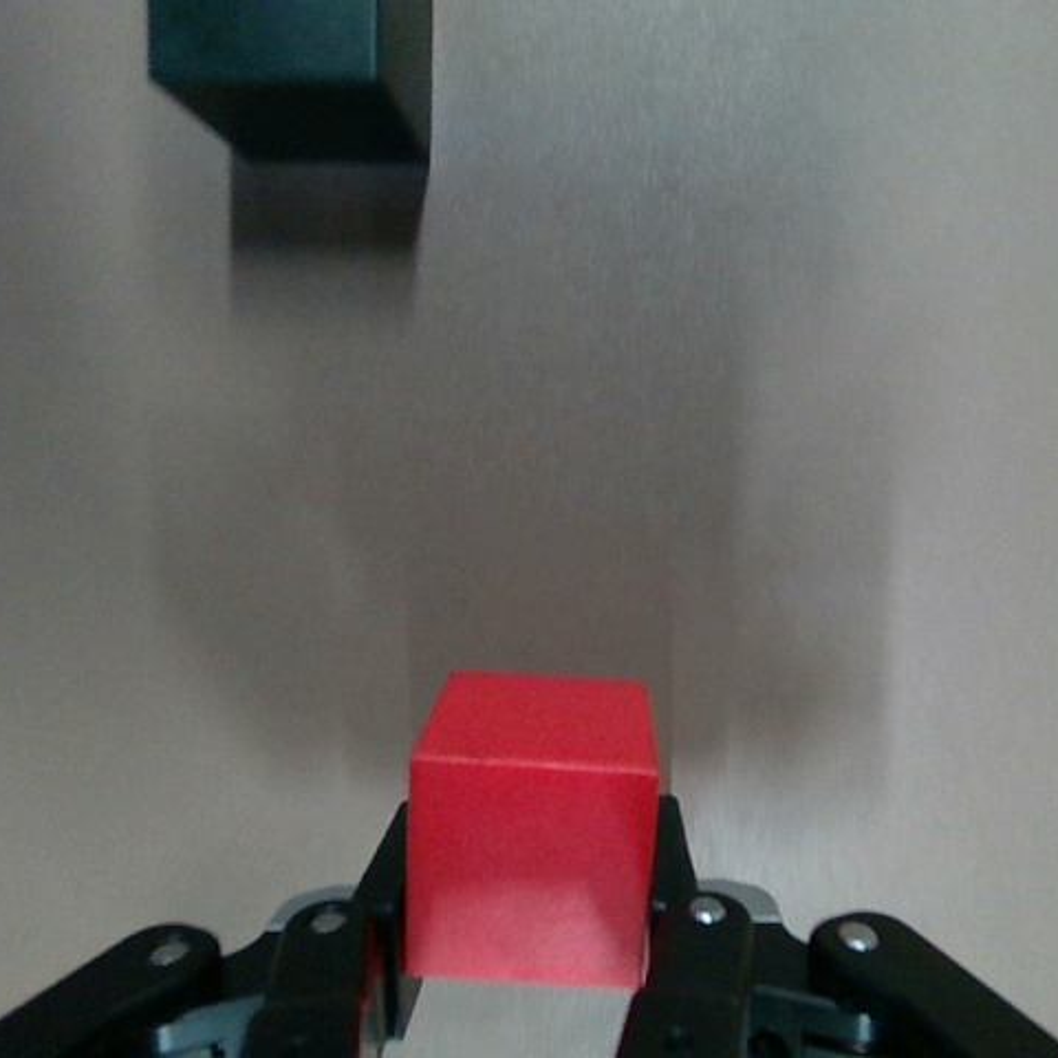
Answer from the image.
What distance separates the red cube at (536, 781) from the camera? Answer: 0.114 meters
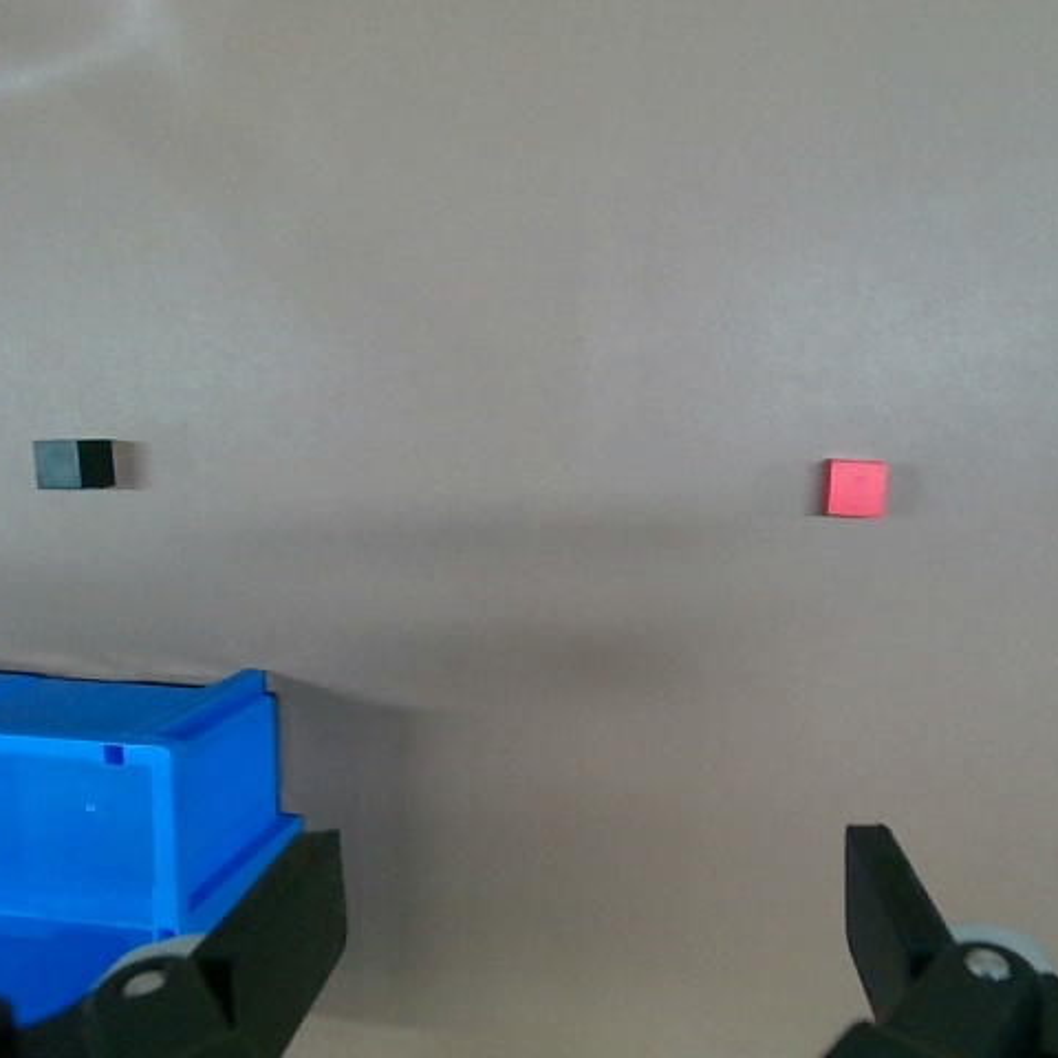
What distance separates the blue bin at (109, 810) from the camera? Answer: 0.671 meters
